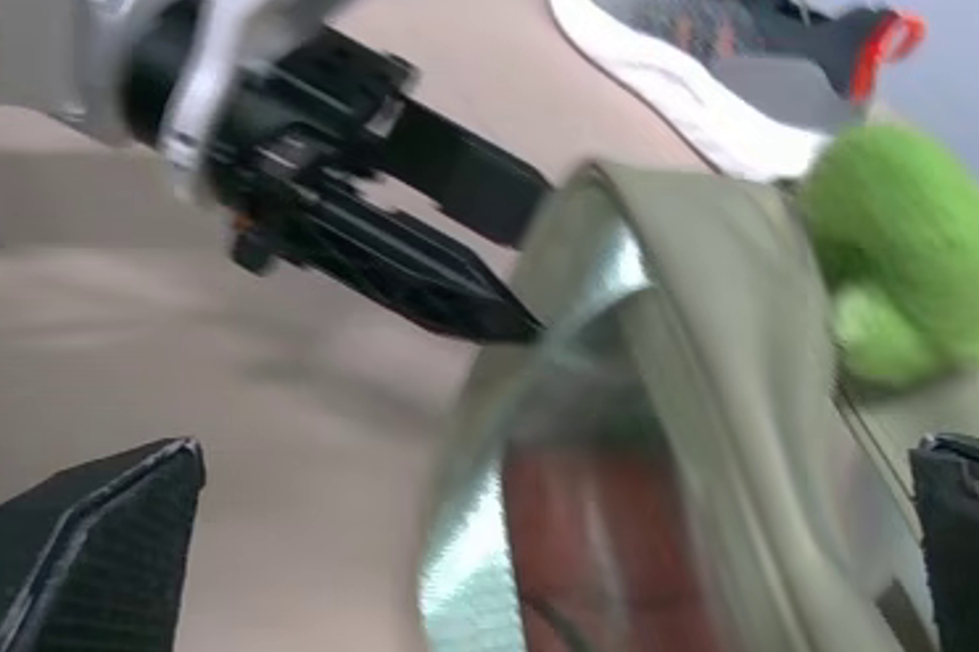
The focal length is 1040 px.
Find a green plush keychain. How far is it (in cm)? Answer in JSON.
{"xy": [911, 241], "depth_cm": 23.7}
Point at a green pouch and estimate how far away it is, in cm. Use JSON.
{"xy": [748, 545], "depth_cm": 20.4}
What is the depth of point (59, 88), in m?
0.305
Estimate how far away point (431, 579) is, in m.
0.276
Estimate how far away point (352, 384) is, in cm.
38.2
